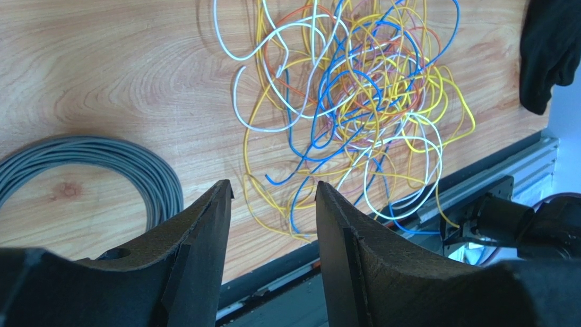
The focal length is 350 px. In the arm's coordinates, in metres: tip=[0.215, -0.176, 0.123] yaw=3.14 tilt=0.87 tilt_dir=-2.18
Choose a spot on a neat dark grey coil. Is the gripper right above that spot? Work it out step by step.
Neat dark grey coil: pixel (101, 151)
Where the gripper would land: (182, 147)
Gap right in the image ≈ -0.054 m
Gap up in the image ≈ 0.005 m
Image right, in the arm's axes = (cos(yaw), sin(yaw)) = (cos(3.14), sin(3.14)) = (-1.000, 0.002)
Image up, in the arm's axes = (-sin(yaw), cos(yaw)) = (-0.002, -1.000)
Move = gap right × image right + gap up × image up = -0.054 × (-1.000, 0.002) + 0.005 × (-0.002, -1.000) = (0.054, -0.005) m
New position = tip + move = (0.215, -0.176) + (0.054, -0.005) = (0.269, -0.181) m
Distance to move = √(0.054² + (-0.005)²) = 0.054 m
Lined up (within 0.02 m)? 0.054 ≥ 0.02, so no
